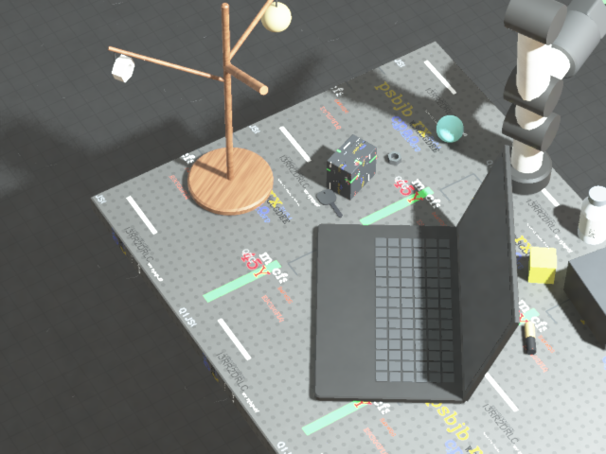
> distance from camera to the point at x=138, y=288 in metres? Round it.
4.1
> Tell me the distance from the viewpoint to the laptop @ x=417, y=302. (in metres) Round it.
3.0
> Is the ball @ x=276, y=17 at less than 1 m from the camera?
no
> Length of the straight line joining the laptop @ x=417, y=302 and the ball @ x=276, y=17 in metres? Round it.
0.5
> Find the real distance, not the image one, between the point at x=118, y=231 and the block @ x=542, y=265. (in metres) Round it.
0.6
